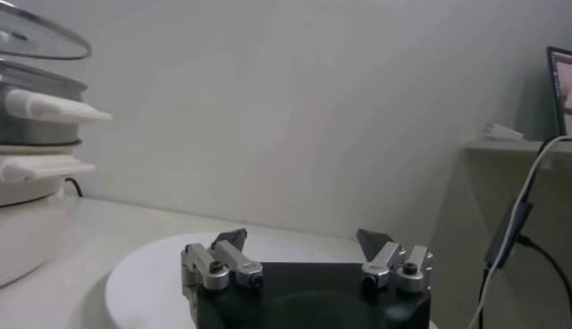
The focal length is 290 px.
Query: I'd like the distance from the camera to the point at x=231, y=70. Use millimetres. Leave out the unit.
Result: 635
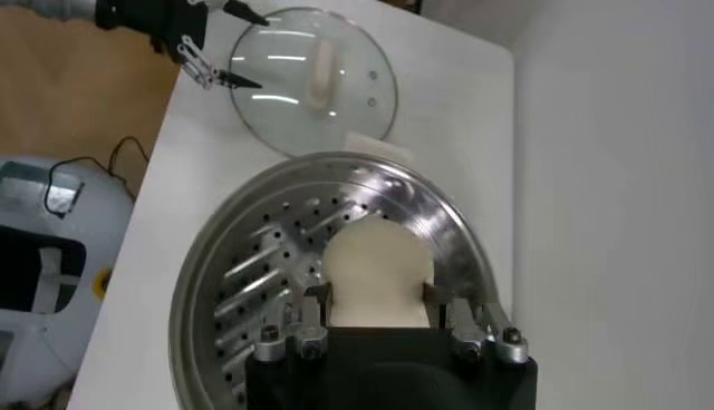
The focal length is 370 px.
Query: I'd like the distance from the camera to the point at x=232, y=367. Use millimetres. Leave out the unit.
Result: 339
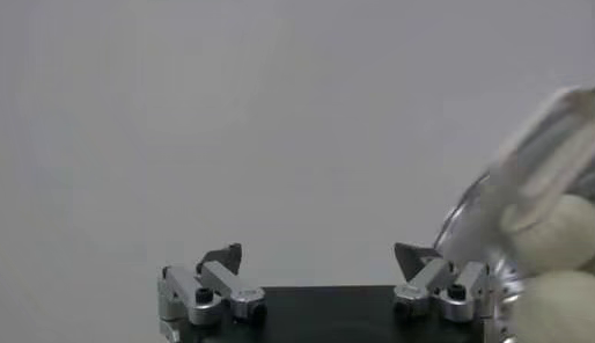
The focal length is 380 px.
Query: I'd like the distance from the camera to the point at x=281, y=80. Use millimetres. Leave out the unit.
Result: 583
